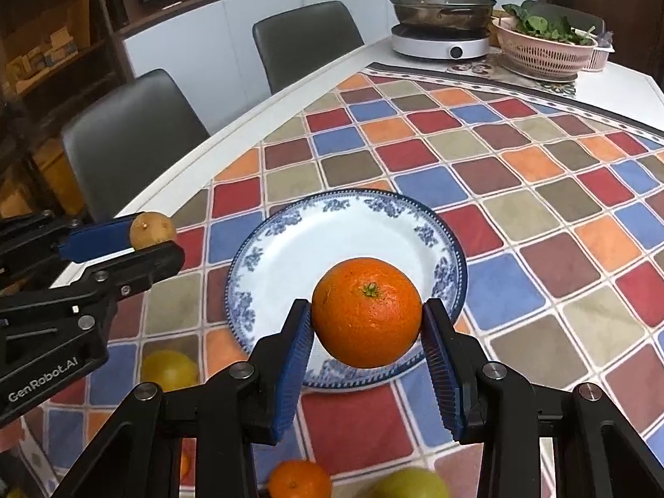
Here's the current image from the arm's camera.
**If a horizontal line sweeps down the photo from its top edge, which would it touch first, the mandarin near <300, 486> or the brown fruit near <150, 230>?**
the brown fruit

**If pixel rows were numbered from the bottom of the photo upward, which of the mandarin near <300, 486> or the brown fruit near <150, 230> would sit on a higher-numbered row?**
the brown fruit

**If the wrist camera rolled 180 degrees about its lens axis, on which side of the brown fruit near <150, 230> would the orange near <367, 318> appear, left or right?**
left

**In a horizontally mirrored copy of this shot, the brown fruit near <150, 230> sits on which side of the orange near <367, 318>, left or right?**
right

